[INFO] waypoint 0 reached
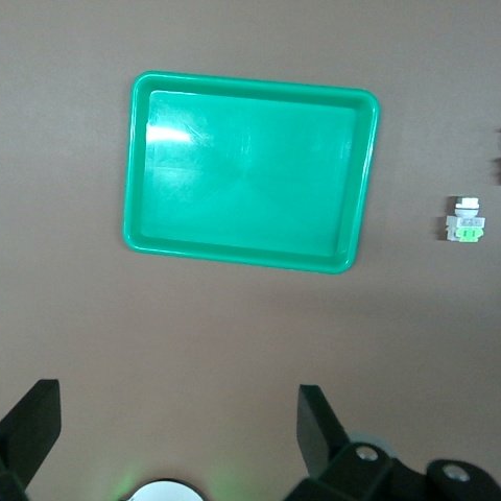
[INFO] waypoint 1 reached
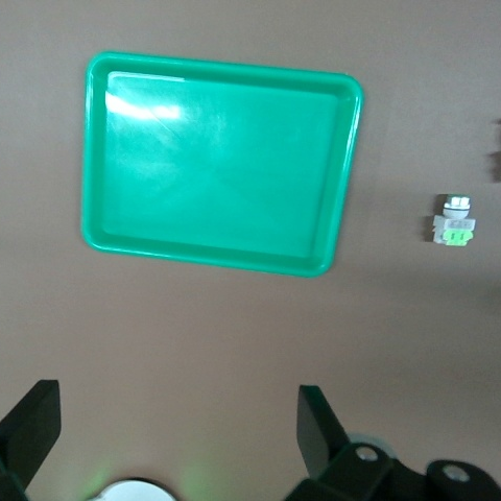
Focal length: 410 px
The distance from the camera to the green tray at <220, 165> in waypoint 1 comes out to 533 mm.
